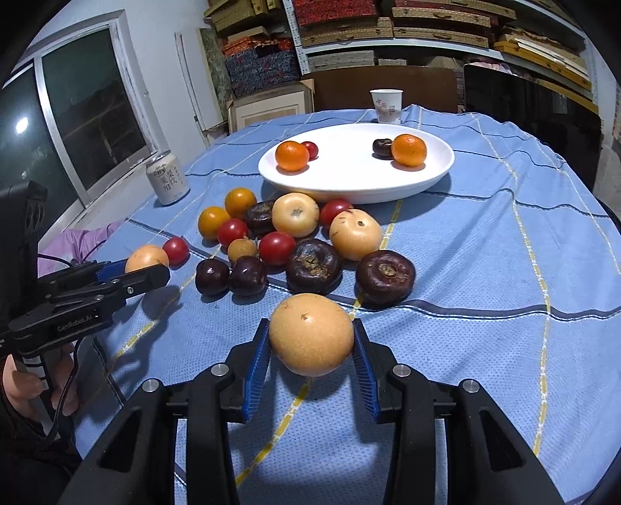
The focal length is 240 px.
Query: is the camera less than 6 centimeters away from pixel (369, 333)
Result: nope
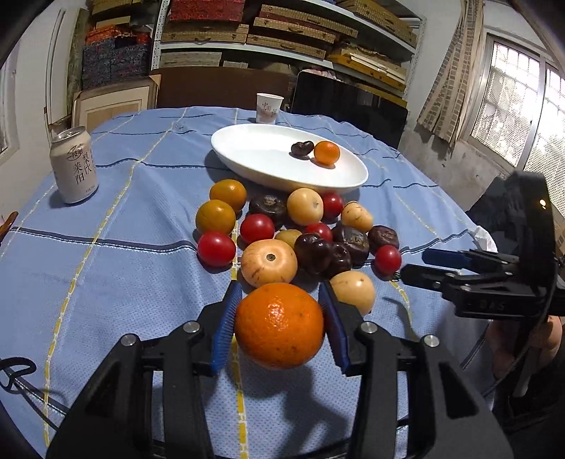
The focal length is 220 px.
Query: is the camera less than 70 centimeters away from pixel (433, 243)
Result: yep
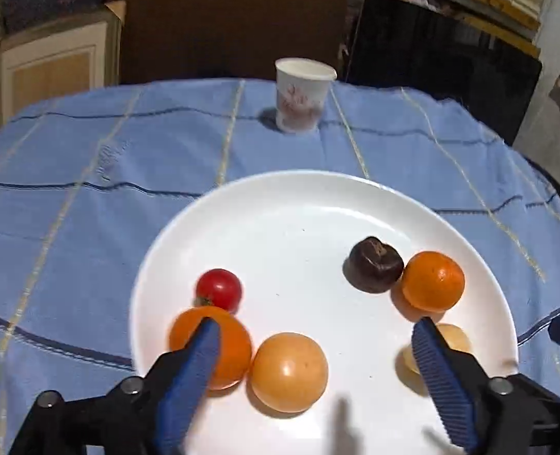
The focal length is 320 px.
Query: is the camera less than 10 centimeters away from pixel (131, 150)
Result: nope
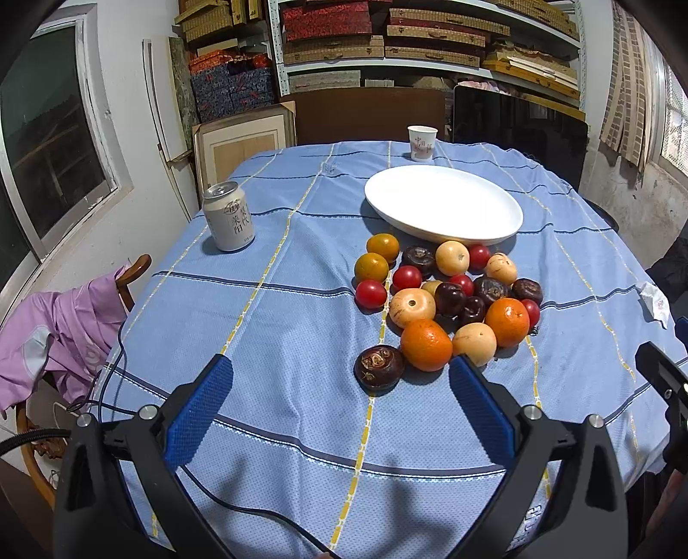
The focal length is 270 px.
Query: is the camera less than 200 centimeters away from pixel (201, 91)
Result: yep
